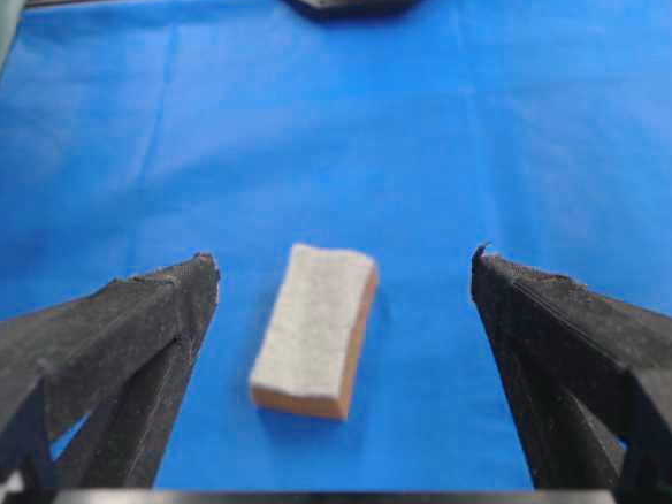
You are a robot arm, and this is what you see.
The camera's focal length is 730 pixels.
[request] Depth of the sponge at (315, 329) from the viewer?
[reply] 44.9 cm
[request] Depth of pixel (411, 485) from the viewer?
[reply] 41.4 cm
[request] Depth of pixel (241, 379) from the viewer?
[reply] 46.6 cm
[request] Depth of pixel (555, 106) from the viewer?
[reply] 58.9 cm
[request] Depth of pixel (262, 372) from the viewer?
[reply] 43.4 cm
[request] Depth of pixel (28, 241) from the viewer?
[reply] 55.4 cm
